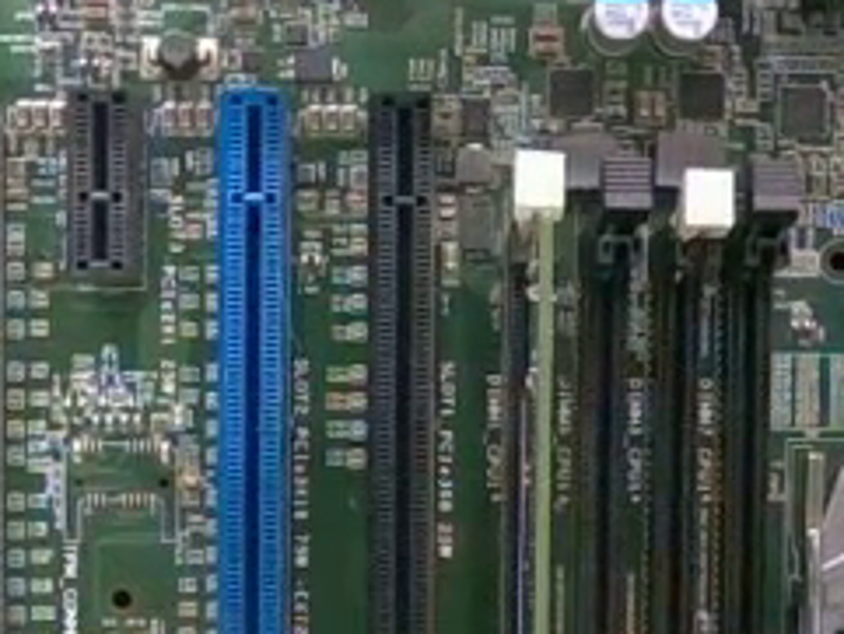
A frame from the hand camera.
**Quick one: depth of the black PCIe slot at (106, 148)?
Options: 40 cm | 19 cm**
19 cm

